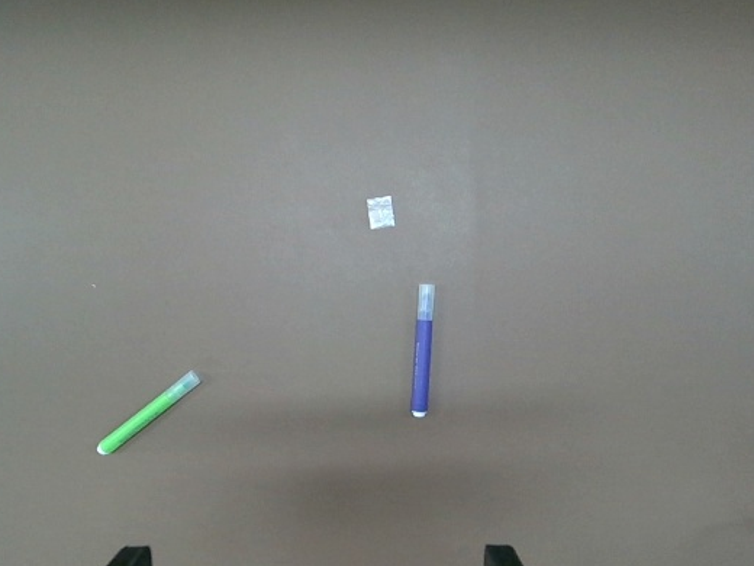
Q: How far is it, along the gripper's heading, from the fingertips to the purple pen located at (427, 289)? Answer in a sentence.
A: Projected onto the approach axis, the distance from the fingertips to the purple pen located at (427, 289) comes to 15.8in.
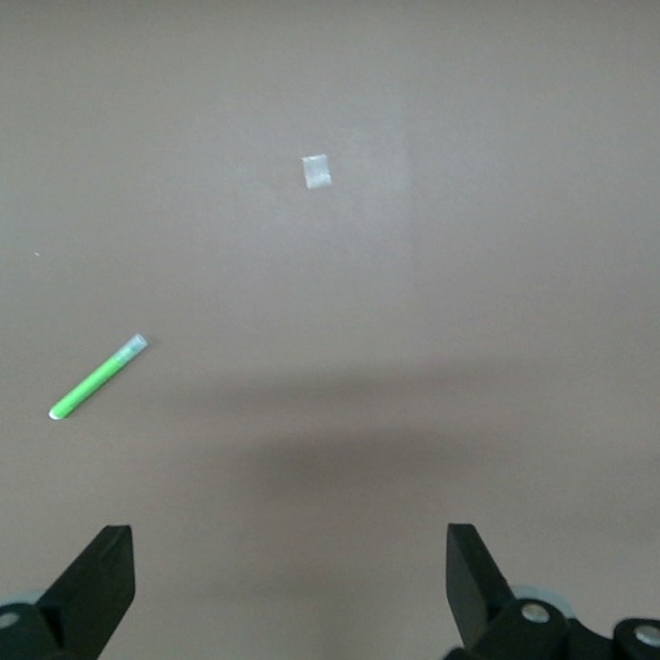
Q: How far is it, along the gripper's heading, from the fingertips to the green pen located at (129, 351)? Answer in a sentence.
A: Projected onto the approach axis, the distance from the fingertips to the green pen located at (129, 351) comes to 15.6in.
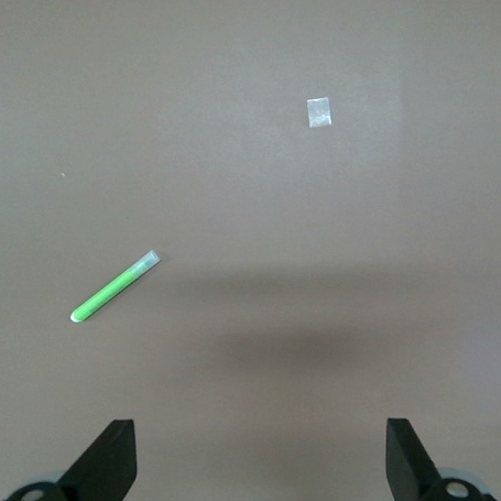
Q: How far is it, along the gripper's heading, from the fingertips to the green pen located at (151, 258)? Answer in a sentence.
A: Projected onto the approach axis, the distance from the fingertips to the green pen located at (151, 258) comes to 13.6in.
